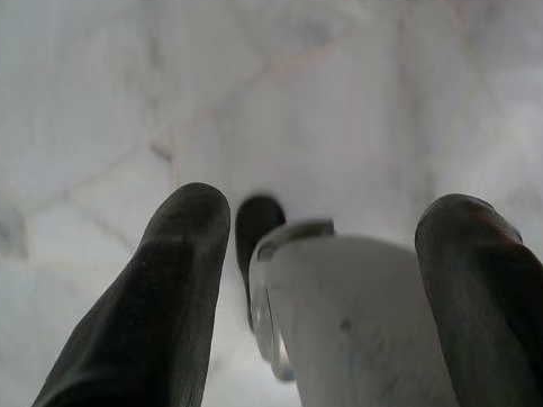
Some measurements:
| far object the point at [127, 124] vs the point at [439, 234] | the point at [127, 124] |
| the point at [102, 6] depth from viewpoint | 59.8 cm |
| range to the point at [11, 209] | 61.9 cm |
